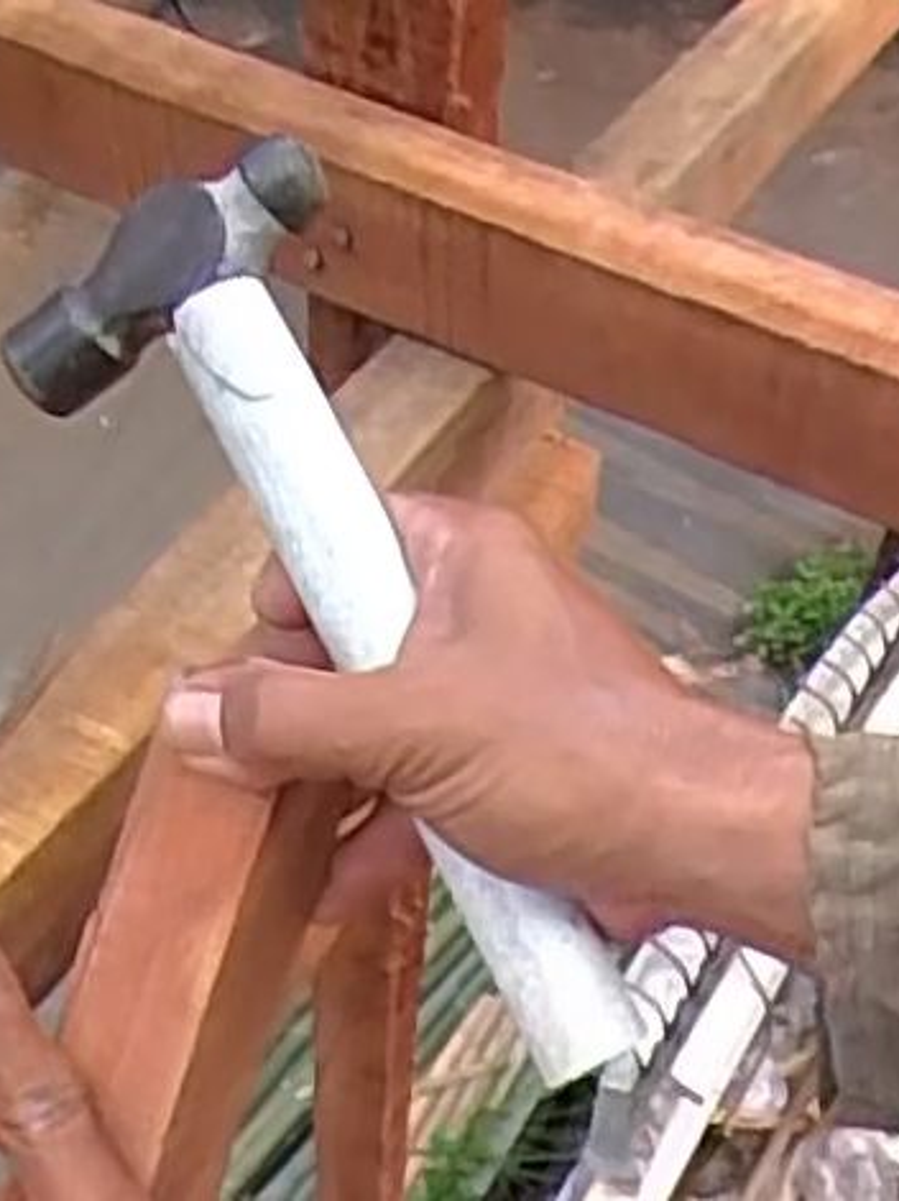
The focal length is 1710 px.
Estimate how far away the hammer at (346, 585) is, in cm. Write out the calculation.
Opposite edges: (214, 178), (554, 1087)
Physical span across the line of sight ≈ 22.6 cm
Span in pixels = √((554 − 214)² + (1087 − 178)²) = 971 px
Distance from the camera = focal length × physical span ÷ span in pixels = 1710 × 22.6 ÷ 971 = 39.8 cm
